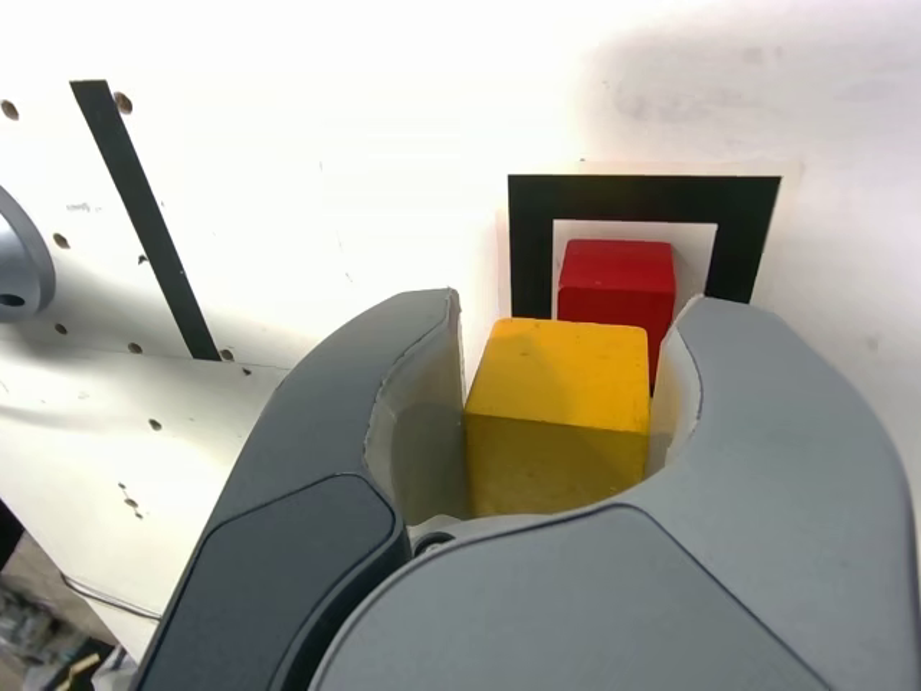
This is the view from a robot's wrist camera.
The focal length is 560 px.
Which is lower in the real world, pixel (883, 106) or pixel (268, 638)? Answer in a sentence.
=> It's pixel (883, 106).
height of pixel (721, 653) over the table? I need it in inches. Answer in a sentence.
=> Its height is 7.3 inches.
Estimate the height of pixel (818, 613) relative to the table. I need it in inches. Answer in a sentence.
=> It's 7.1 inches up.
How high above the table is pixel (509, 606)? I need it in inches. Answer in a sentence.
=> It's 7.3 inches up.
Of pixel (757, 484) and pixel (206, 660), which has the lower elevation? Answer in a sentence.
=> Pixel (757, 484) is lower.
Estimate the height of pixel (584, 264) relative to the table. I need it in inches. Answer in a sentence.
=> Its height is 0.9 inches.
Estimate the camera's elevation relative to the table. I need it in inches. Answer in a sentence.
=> It's 8.4 inches up.
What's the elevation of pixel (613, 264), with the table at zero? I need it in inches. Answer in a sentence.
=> Its height is 0.9 inches.
